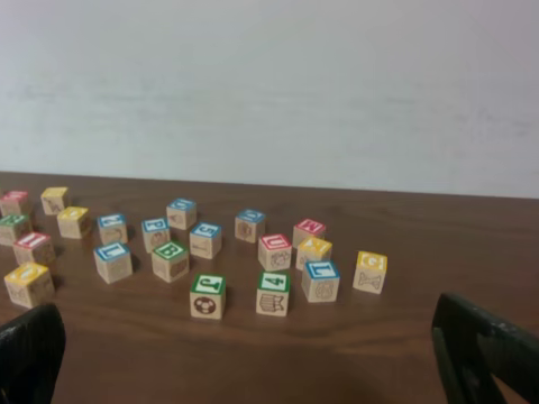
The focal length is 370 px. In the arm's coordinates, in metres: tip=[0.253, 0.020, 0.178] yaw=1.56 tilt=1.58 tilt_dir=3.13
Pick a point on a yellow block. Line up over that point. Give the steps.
Yellow block: at (372, 262)
Going straight down, the gripper lands: below the picture
Gap right in the picture: about 0.141 m
Gap up in the picture: about 0.257 m
Picture right, in the arm's axes = (cos(yaw), sin(yaw)) = (cos(1.56), sin(1.56)) = (0.011, 1.000)
Picture up, in the arm's axes = (-sin(yaw), cos(yaw)) = (-1.000, 0.011)
Move = gap right * picture right + gap up * picture up = 0.141 * (0.011, 1.000) + 0.257 * (-1.000, 0.011) = (-0.255, 0.144) m
New position = tip + move = (0.253, 0.020) + (-0.255, 0.144) = (-0.002, 0.164) m
Distance to move = sqrt((-0.255)^2 + 0.144^2) = 0.293 m
Lined up before the move (within 0.02 m)? 0.293 >= 0.02, so no
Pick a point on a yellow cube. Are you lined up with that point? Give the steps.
Yellow cube: at (27, 281)
Going straight down, the gripper lands: below the picture
Gap right in the picture: about -0.205 m
Gap up in the picture: about 0.215 m
Picture right, in the arm's axes = (cos(yaw), sin(yaw)) = (cos(1.56), sin(1.56)) = (0.011, 1.000)
Picture up, in the arm's axes = (-sin(yaw), cos(yaw)) = (-1.000, 0.011)
Move = gap right * picture right + gap up * picture up = -0.205 * (0.011, 1.000) + 0.215 * (-1.000, 0.011) = (-0.217, -0.203) m
New position = tip + move = (0.253, 0.020) + (-0.217, -0.203) = (0.036, -0.183) m
Distance to move = sqrt((-0.217)^2 + (-0.203)^2) = 0.297 m
Lined up (within 0.02 m)? 0.297 >= 0.02, so no
